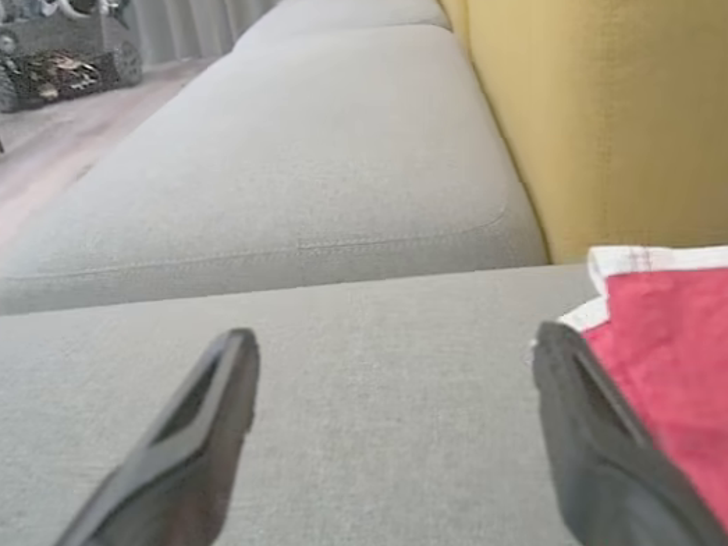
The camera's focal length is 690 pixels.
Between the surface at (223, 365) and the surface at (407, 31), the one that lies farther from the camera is the surface at (407, 31).
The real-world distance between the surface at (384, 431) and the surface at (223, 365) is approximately 9.0 inches.
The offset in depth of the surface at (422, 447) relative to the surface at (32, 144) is -89.2 inches.
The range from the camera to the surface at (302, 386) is 14.1 inches.
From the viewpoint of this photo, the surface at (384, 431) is 12.5 inches away.
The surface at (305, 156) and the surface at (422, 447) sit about 20.0 inches from each other.
